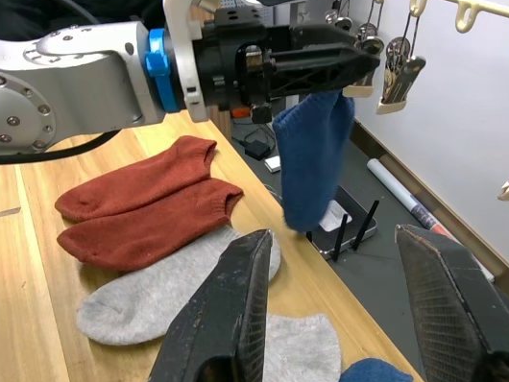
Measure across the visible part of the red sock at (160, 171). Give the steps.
Real size ≈ 19.1 cm
Endpoints: (64, 215), (215, 147)
Size in the image = √((215 - 64)² + (215 - 147)²) = 166 px
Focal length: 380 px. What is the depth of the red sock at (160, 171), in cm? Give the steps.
Distance from the camera = focal length · real size / size in the image = 380 · 19.1 / 166 = 43.7 cm
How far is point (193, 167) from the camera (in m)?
0.47
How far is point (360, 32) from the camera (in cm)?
24.4
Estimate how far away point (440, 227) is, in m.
1.18
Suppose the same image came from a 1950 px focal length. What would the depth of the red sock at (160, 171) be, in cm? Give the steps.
Distance from the camera = focal length · real size / size in the image = 1950 · 19.1 / 166 = 224.4 cm
